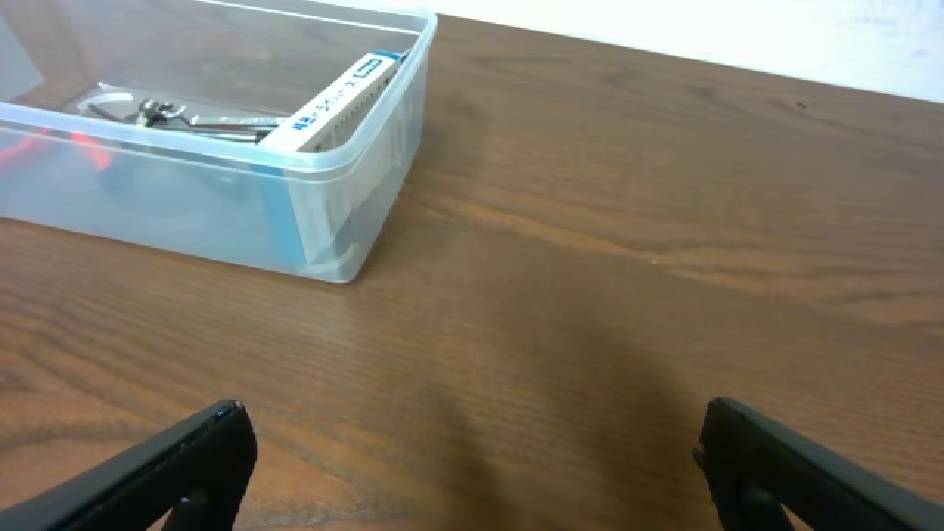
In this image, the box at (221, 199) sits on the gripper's left.
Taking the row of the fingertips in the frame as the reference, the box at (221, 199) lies above it.
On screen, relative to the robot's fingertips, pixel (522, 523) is lower.
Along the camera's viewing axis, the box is 24.4 centimetres out.
